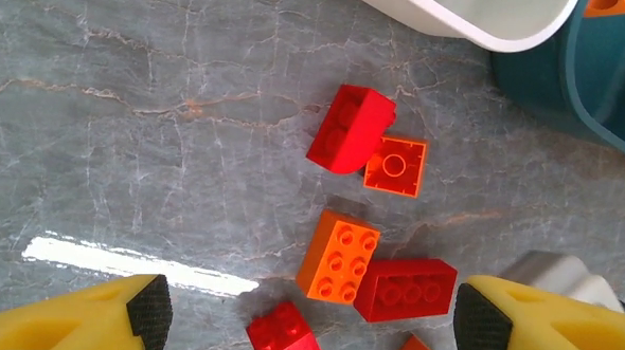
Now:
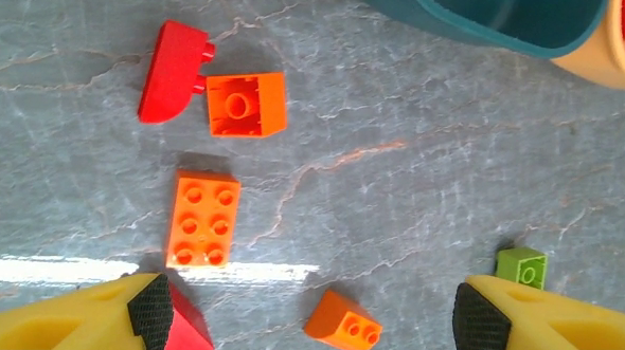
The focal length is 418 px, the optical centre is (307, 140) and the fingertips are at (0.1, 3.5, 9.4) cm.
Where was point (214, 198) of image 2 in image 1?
[361, 242]
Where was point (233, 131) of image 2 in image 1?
[385, 186]
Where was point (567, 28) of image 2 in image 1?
out of view
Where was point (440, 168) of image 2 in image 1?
[522, 240]
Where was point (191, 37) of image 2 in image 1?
[384, 105]
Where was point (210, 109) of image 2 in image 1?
[368, 163]
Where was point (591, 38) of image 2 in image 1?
out of view
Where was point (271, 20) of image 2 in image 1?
[424, 92]
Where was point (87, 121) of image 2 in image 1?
[267, 156]
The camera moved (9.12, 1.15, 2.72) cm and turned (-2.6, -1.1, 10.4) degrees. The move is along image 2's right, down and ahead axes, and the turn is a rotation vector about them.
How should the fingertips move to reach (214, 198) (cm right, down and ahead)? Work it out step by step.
Match in image 1: (361, 242)
Lens distortion: small
Without the rotation = (361, 242) rotated by (2.6, 1.1, -10.4) degrees = (384, 210)
Parallax in x = 384 - 214 = 170 px
Pixels from centre = 384 - 307 = 77 px
Depth = (focal length * move right - pixels from centre * move ahead) / parallax = (418 * 9.12 - 77 * 2.72) / 170 = (3812.16 - 209.44) / 170 = 3602.72 / 170 = 21.2 cm
Right of the camera = (x - centre x) * depth / focal length = (214 - 307) * 21.2 / 418 = -4.7 cm
Down from the camera = (y - centre y) * depth / focal length = (198 - 140) * 21.2 / 418 = 2.9 cm
Offset = (right, down, depth) - fingertips = (-4.7, 2.9, 21.2) - (0.1, 3.5, 9.4) = (-4.8, -0.6, 11.8) cm
Between the fingers? no
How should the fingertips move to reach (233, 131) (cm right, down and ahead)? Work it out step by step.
Match in image 1: (385, 186)
Lens distortion: small
Without the rotation = (385, 186) rotated by (2.6, 1.1, -10.4) degrees = (398, 152)
Parallax in x = 398 - 233 = 165 px
Pixels from centre = 398 - 307 = 91 px
Depth = (focal length * move right - pixels from centre * move ahead) / parallax = (418 * 9.12 - 91 * 2.72) / 165 = (3812.16 - 247.52) / 165 = 3564.64 / 165 = 21.6 cm
Right of the camera = (x - centre x) * depth / focal length = (233 - 307) * 21.6 / 418 = -3.8 cm
Down from the camera = (y - centre y) * depth / focal length = (131 - 140) * 21.6 / 418 = -0.5 cm
Offset = (right, down, depth) - fingertips = (-3.8, -0.5, 21.6) - (0.1, 3.5, 9.4) = (-3.9, -4.0, 12.2) cm
Between the fingers? no
